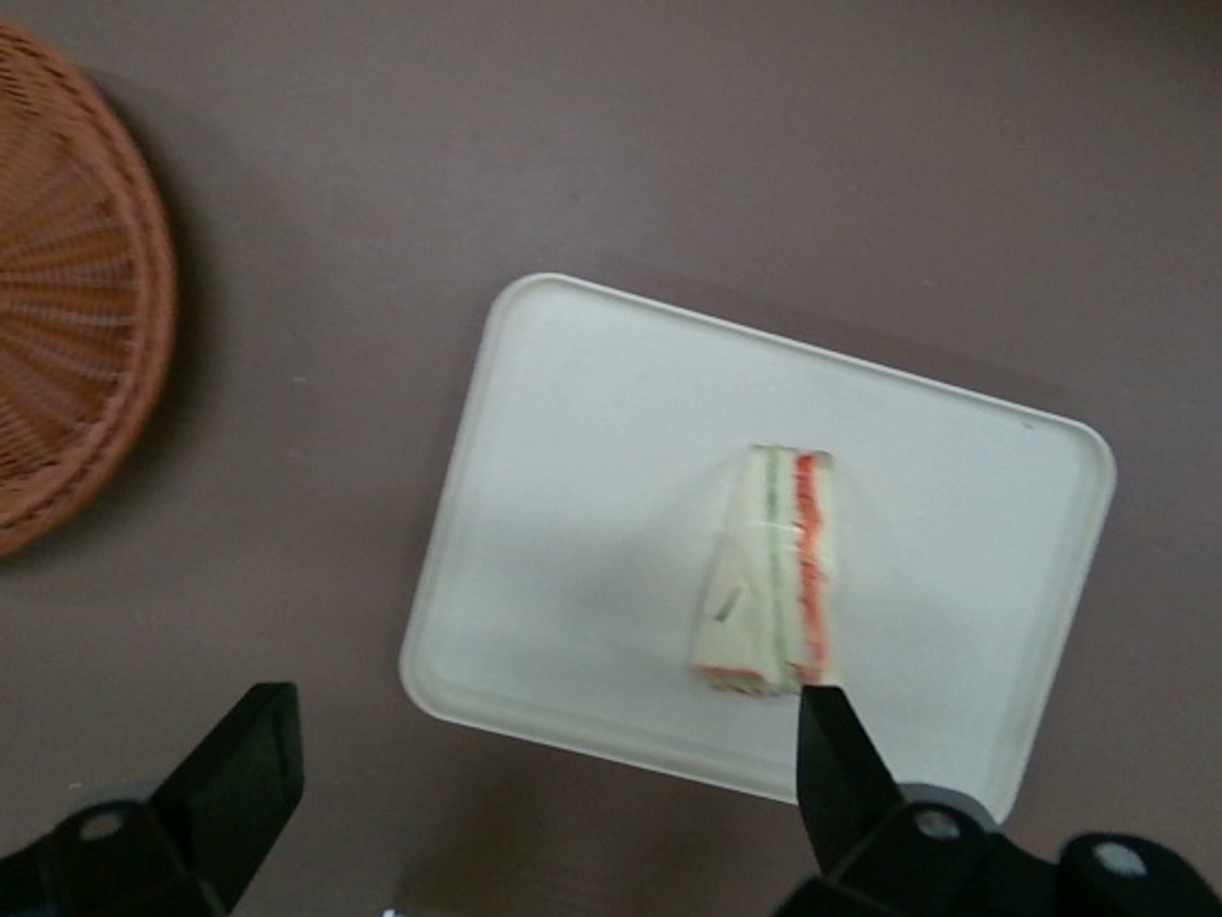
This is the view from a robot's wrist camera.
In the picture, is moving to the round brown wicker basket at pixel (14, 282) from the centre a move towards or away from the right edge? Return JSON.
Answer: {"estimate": "away from"}
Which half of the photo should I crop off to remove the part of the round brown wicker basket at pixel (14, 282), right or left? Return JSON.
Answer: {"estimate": "left"}
